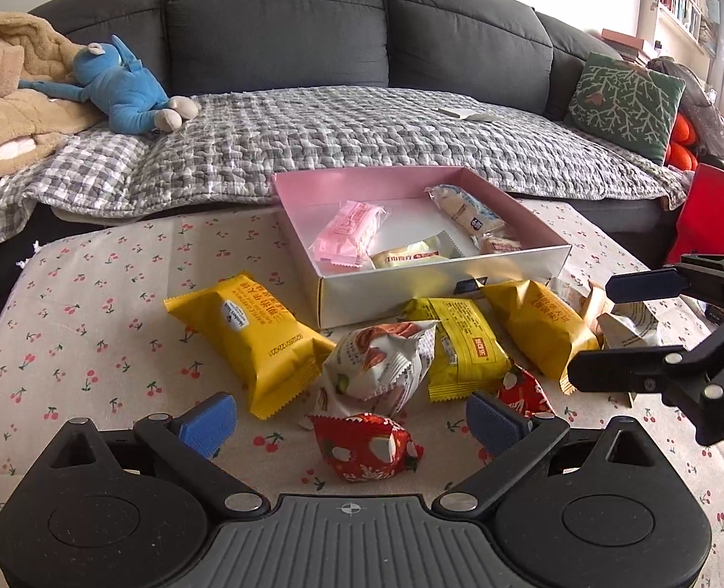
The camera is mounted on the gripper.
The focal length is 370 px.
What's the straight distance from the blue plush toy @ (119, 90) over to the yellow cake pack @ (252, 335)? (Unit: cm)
63.1
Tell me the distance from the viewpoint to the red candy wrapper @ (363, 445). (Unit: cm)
15.9
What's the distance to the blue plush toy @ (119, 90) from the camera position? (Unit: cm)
49.8
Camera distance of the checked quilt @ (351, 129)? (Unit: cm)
48.0
